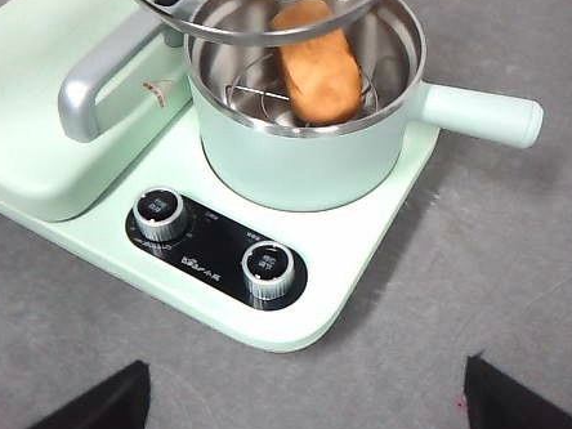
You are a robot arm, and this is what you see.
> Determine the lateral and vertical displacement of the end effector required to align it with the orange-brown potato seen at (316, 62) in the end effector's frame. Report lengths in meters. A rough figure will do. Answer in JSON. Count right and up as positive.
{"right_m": 0.01, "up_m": 0.04}
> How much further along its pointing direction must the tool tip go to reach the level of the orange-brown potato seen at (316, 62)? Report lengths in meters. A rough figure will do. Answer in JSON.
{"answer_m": 0.28}
